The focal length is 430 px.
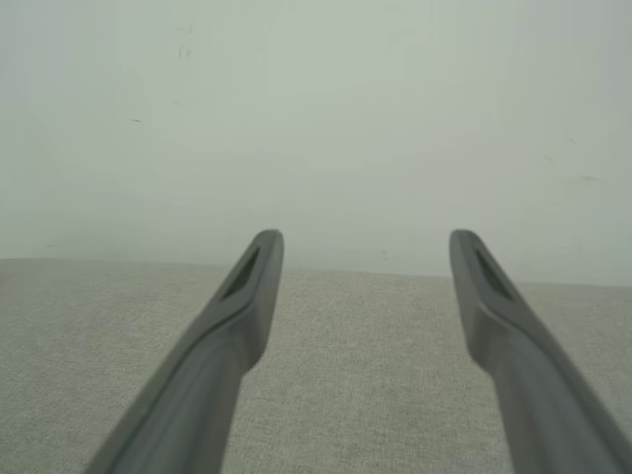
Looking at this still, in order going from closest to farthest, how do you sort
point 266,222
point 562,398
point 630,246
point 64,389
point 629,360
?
point 562,398, point 629,360, point 64,389, point 630,246, point 266,222

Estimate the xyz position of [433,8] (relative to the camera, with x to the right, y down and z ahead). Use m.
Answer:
(0.139, -0.271, 0.474)

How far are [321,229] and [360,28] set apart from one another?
0.930ft

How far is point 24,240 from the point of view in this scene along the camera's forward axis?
0.845 metres

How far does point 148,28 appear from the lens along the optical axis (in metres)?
0.594

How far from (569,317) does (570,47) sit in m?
0.311

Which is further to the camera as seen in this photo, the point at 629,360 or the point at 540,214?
the point at 540,214

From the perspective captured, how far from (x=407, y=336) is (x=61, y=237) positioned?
70.9 centimetres

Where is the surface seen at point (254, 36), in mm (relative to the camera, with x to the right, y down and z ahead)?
(-81, -264, 553)

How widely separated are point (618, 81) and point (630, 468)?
0.541 m

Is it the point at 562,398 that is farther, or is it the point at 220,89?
the point at 220,89

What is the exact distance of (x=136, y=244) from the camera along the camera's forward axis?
0.762 meters

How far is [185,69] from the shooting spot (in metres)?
0.602

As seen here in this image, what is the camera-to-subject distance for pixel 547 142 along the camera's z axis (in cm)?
49.3

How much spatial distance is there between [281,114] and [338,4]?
0.523ft

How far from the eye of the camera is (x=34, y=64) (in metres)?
0.675

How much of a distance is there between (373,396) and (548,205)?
0.381 meters

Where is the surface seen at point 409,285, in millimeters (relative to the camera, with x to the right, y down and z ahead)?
(101, 52, 446)

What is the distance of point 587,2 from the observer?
42.2 centimetres

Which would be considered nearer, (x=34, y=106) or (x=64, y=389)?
(x=64, y=389)

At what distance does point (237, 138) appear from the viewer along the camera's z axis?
2.037ft

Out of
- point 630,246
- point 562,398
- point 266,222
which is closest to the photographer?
point 562,398

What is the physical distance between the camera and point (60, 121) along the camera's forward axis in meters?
0.704
